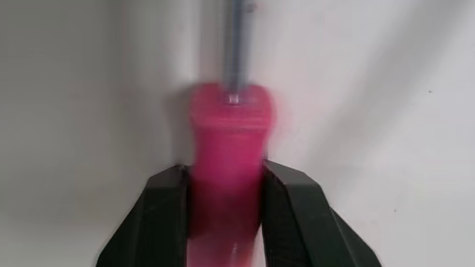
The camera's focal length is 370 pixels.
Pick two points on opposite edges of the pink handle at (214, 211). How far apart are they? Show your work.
Physical size ≈ 1.7 cm
Edge pixels: (191, 211), (258, 212)
Apparent size = √((258 - 191)² + (212 - 211)²) = 67 px
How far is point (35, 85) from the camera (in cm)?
8.6
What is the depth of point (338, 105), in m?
0.09
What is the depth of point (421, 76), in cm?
8.4
